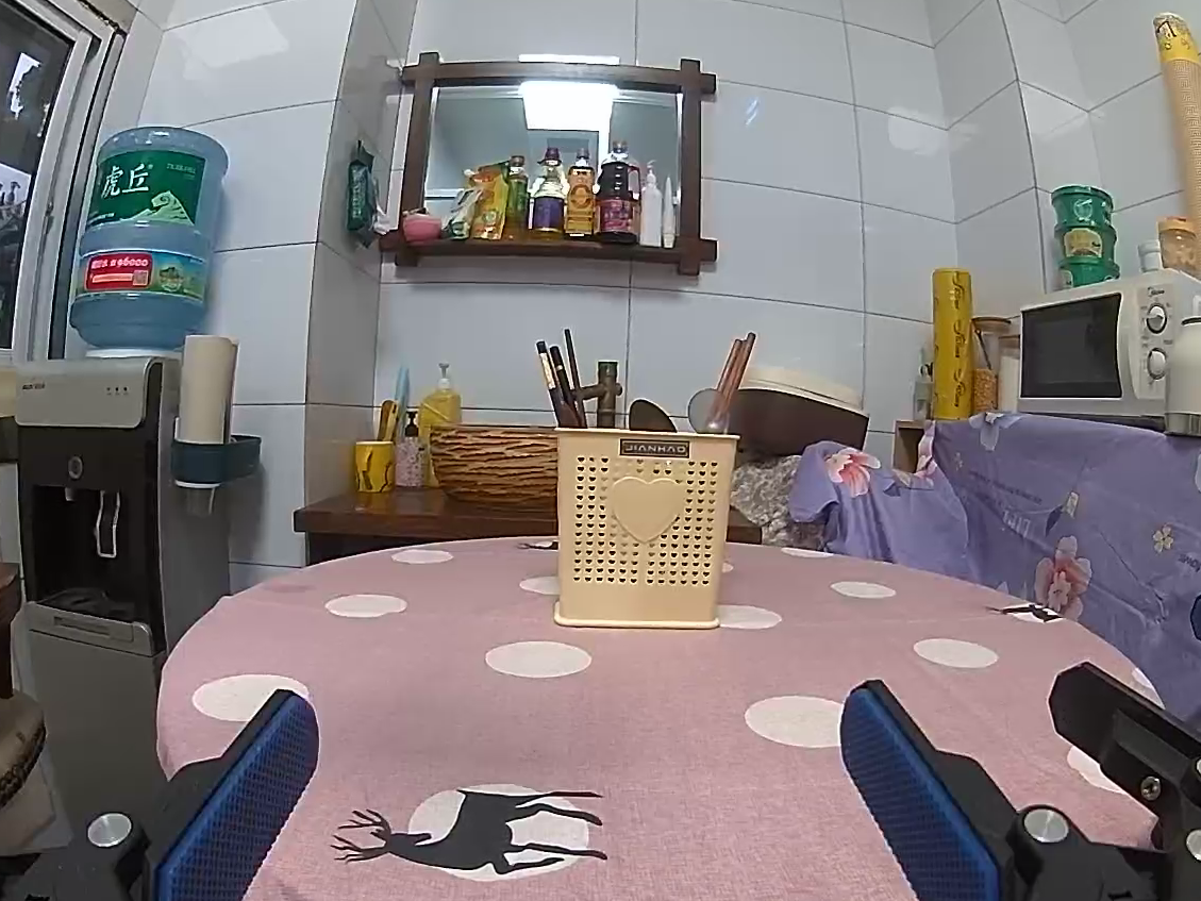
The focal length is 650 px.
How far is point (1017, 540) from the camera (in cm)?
96.2
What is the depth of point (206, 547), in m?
1.020
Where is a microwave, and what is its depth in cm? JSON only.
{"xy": [1095, 345], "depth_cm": 87.0}
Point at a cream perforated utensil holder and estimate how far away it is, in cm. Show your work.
Pixel: (645, 503)
Edge pixels: (559, 526), (726, 531)
Size in the image = sqrt((726 - 559)^2 + (531 - 526)^2) = 167 px
Physical size: about 13.1 cm
Distance = focal length * physical size / size in the image = 650 * 13.1 / 167 = 51.0 cm
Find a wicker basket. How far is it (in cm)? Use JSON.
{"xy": [491, 465], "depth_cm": 108.4}
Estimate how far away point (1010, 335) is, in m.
1.173
